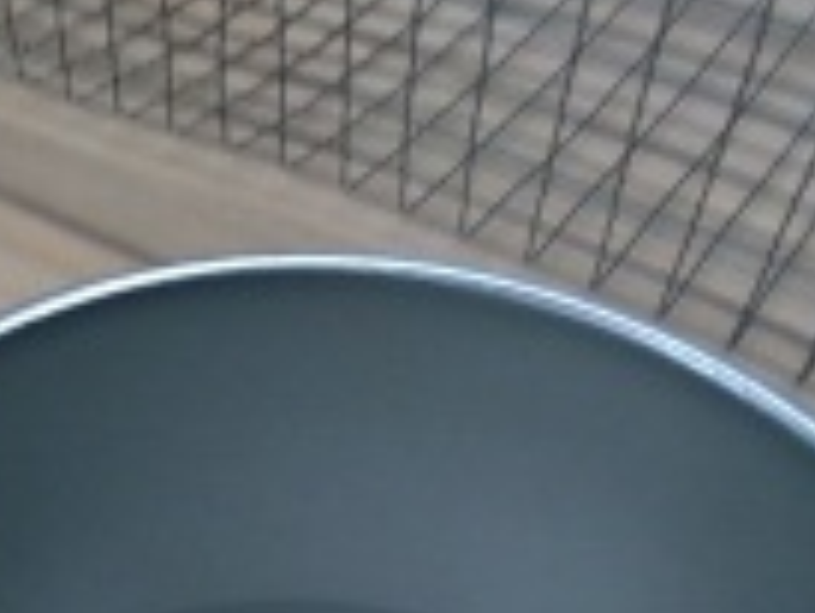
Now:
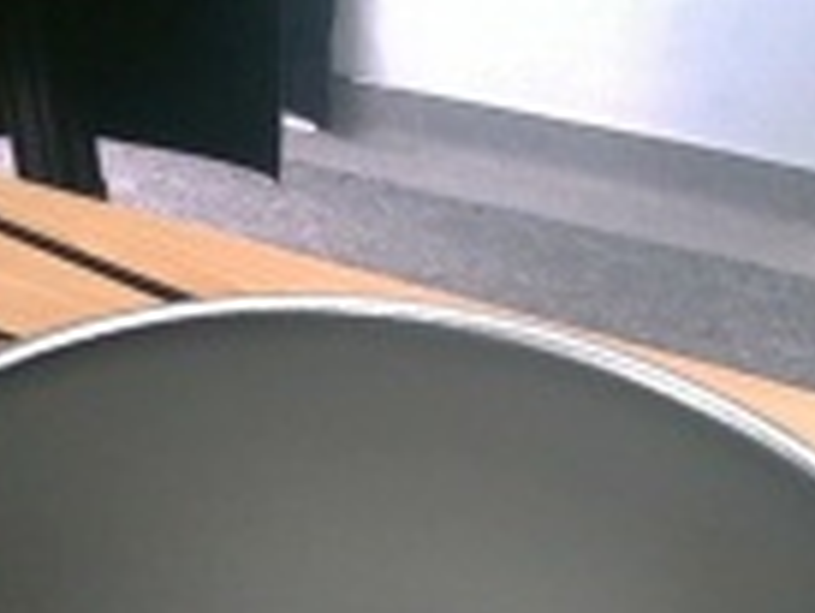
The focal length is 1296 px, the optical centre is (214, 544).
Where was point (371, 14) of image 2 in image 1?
out of view
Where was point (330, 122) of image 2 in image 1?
out of view
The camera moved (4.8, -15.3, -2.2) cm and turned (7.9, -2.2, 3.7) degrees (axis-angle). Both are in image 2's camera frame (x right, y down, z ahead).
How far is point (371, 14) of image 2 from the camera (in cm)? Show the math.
Match in image 1: out of view, so can't triangulate
Depth by eye ≈ 201.4 cm
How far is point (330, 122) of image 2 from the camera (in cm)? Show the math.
Match in image 1: out of view, so can't triangulate
Depth by eye ≈ 213.1 cm
